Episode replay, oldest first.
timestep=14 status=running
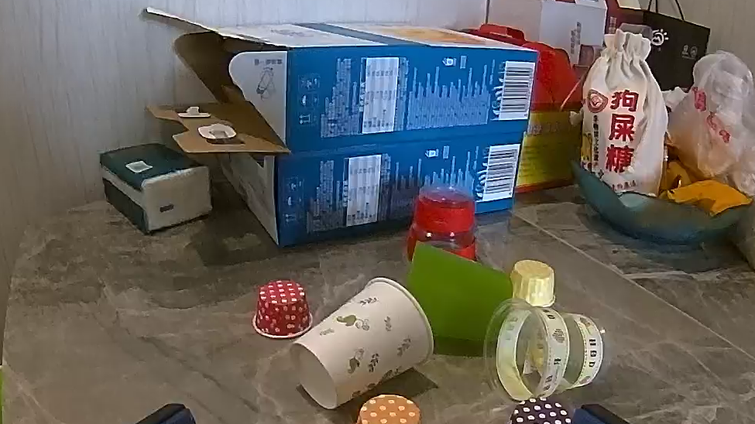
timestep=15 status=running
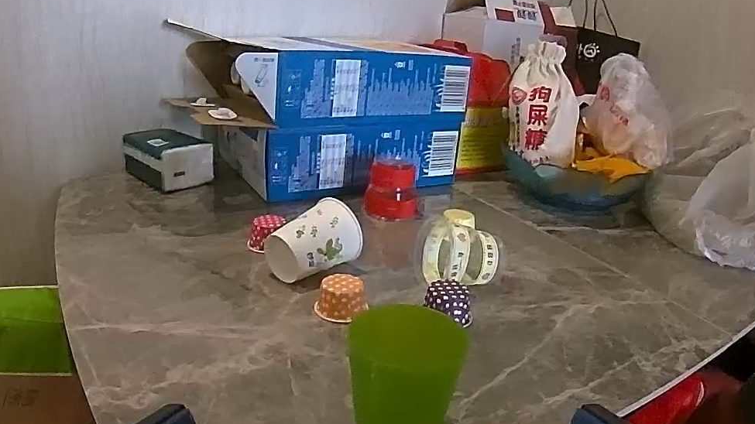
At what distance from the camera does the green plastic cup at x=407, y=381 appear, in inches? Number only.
12.5

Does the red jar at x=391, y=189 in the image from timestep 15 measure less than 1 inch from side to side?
nope

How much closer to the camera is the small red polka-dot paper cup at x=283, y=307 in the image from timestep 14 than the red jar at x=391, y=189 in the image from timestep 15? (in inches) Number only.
10.4

